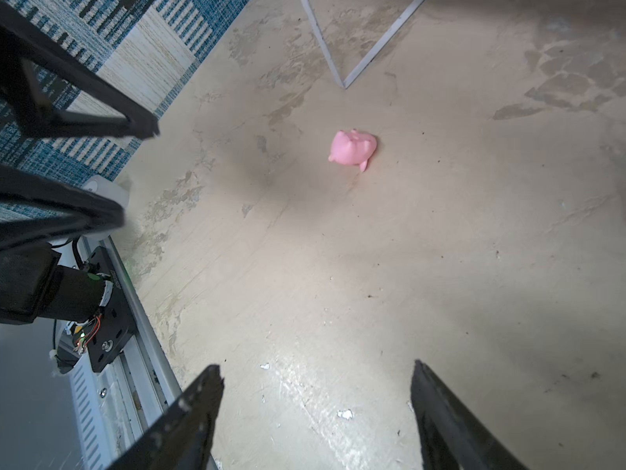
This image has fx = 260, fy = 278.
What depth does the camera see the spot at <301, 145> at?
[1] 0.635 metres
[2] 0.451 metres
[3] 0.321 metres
3
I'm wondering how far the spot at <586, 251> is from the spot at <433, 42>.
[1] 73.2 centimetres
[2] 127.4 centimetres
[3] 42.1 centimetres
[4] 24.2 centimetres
4
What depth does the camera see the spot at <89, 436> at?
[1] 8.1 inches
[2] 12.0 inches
2
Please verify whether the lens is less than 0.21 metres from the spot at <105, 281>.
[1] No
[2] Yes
1
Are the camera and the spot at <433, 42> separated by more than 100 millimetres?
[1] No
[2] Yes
2
